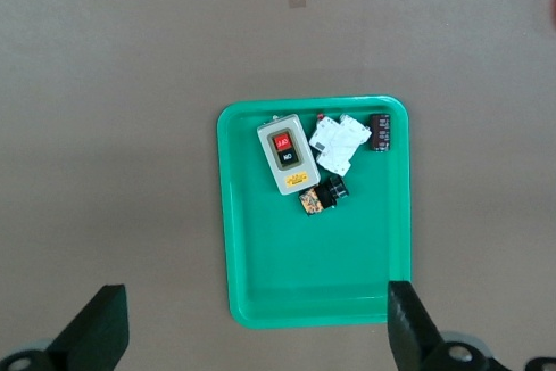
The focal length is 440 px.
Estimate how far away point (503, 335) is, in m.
0.673
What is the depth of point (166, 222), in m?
0.648
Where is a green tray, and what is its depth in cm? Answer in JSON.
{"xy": [300, 270], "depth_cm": 65.5}
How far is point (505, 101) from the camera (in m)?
0.628
